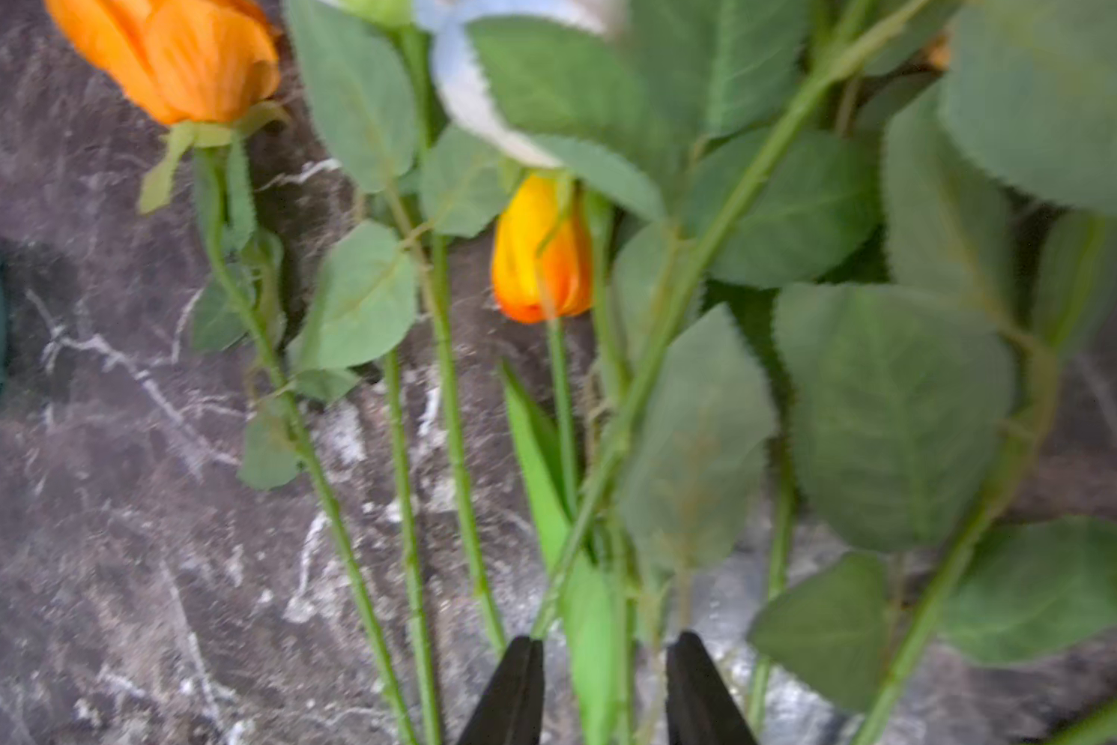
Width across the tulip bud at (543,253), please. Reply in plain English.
The tulip bud at (543,253): about 2.9 centimetres.
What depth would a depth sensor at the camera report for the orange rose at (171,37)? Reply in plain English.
That's 19.3 centimetres.
